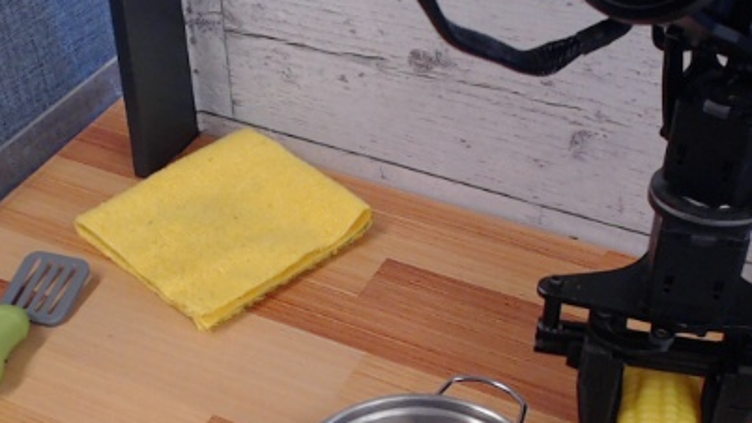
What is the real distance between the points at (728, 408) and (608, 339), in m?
0.050
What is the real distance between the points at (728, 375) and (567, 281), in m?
0.065
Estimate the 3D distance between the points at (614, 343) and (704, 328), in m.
0.032
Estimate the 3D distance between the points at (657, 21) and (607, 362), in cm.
15.8
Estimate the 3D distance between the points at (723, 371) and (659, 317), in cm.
3.7
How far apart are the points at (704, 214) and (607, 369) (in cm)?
7.2
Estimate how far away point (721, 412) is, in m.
0.409
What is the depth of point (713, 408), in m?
0.423
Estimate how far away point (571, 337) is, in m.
0.415
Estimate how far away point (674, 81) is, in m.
0.360
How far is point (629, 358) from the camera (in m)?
0.415
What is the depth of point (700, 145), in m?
0.356
